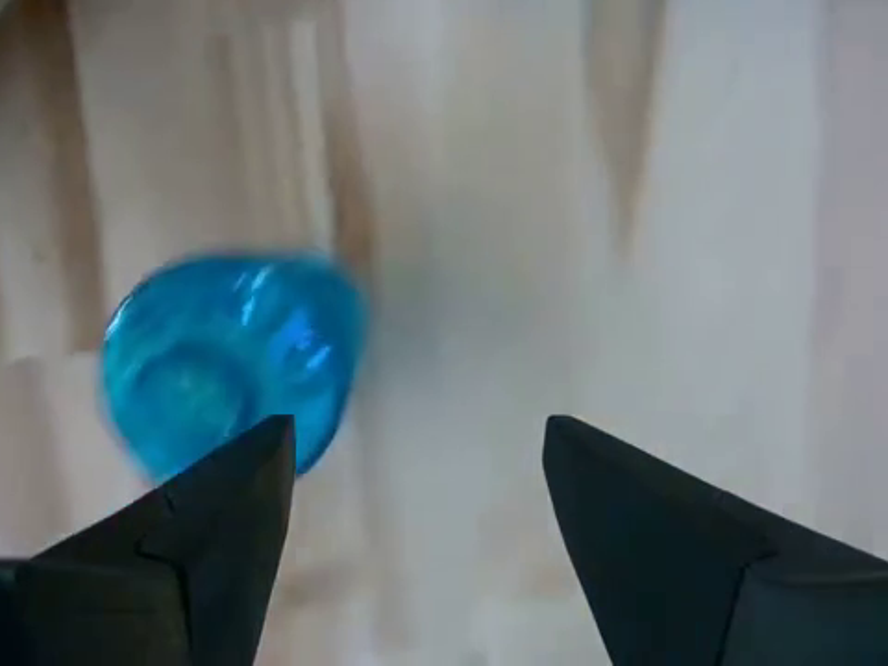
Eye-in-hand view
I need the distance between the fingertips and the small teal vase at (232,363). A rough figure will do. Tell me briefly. The small teal vase at (232,363) is 52 millimeters away.
